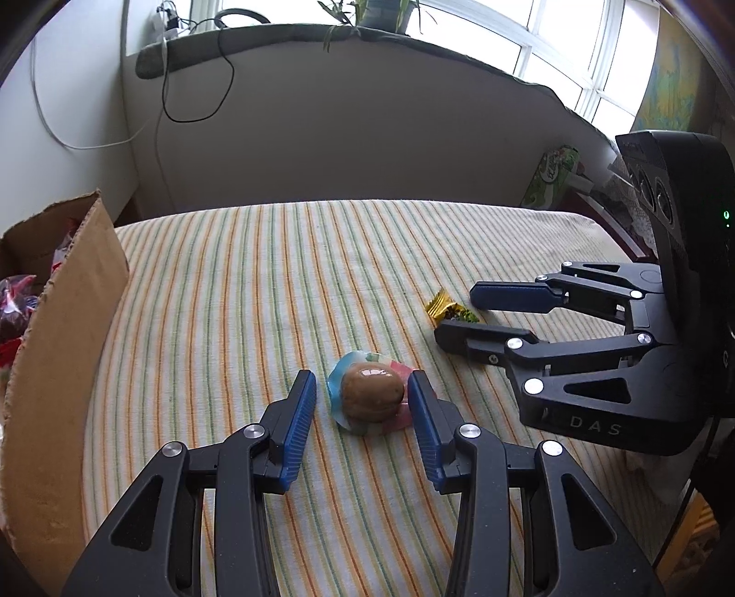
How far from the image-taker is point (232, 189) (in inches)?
21.17

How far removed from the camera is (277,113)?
442 mm

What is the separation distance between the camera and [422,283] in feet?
0.588

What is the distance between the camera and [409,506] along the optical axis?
0.096m

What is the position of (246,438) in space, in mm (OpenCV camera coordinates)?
(-35, 40, 74)

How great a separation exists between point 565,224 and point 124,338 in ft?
1.512

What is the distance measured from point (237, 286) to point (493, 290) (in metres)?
0.154

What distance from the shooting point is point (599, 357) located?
7.8 cm

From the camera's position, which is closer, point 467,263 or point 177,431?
point 177,431

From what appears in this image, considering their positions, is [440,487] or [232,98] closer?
[440,487]

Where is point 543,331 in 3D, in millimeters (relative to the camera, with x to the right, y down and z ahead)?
(129, 18, 171)

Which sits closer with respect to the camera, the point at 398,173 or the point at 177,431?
the point at 177,431

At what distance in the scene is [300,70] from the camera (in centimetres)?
38.7

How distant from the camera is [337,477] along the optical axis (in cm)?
10.1

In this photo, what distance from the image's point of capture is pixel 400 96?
0.470 metres

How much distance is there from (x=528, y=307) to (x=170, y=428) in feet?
0.662

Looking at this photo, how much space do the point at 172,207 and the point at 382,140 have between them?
1.643 ft
